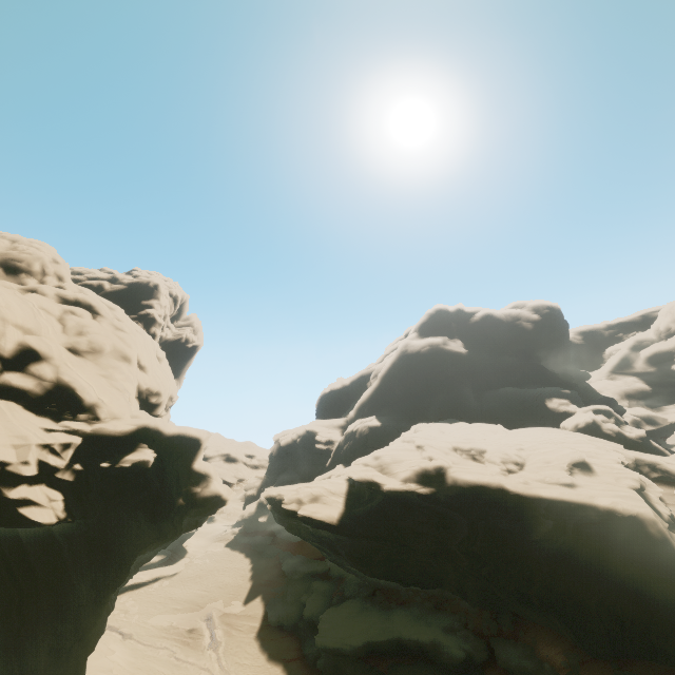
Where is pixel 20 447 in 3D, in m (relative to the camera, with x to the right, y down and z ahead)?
(-16.64, 5.79, 17.72)

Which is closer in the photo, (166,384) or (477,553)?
(477,553)

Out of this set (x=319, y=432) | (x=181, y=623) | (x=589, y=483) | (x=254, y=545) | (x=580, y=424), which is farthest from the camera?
(x=319, y=432)

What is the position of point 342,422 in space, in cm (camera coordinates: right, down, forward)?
(104, 1854, 7369)

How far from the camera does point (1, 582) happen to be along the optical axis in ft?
53.7

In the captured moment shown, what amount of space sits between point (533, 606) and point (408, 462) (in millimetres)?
12907

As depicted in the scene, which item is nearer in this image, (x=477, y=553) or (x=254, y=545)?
(x=477, y=553)

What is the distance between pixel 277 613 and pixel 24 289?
142ft

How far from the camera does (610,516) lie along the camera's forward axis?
76.9ft

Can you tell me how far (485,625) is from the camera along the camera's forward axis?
90.0 ft

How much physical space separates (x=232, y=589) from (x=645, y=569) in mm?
44178

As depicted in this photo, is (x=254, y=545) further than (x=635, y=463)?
Yes

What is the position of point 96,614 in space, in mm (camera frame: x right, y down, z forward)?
(-12942, 14868, 18125)

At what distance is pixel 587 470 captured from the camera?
28781mm

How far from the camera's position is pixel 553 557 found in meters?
23.7

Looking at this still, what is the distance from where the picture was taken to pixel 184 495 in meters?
22.2

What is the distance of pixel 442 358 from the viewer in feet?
217

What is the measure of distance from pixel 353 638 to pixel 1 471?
95.3 feet

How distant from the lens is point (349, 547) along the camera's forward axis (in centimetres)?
3120

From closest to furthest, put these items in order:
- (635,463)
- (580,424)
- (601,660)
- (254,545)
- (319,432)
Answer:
(601,660), (635,463), (580,424), (254,545), (319,432)

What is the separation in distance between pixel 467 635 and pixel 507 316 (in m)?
65.5

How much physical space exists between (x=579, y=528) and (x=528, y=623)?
9.05 metres

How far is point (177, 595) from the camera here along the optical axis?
140 feet
